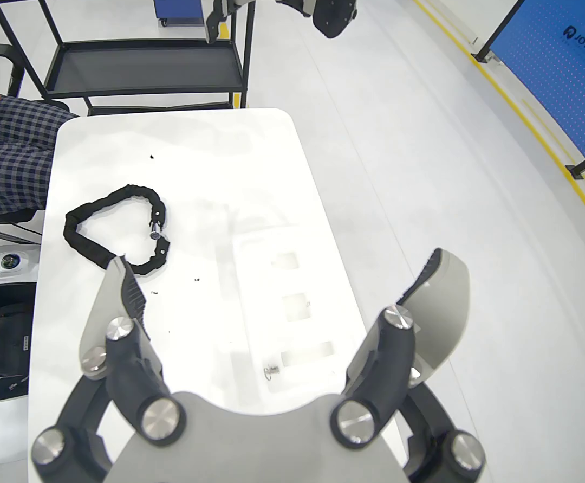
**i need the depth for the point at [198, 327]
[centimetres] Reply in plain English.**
The depth of the point at [198, 327] is 45.5 centimetres.

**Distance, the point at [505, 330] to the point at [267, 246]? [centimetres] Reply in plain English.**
Going straight from the point at [505, 330] to the point at [267, 246] covers 146.2 centimetres.

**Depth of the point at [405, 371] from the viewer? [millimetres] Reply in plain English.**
The range from the camera to the point at [405, 371] is 73 millimetres.

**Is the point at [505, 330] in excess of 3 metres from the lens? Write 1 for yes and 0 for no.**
0

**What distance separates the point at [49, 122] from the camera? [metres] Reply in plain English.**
The distance between the lens and the point at [49, 122] is 0.624 metres.

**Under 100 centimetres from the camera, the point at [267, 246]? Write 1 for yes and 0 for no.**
1

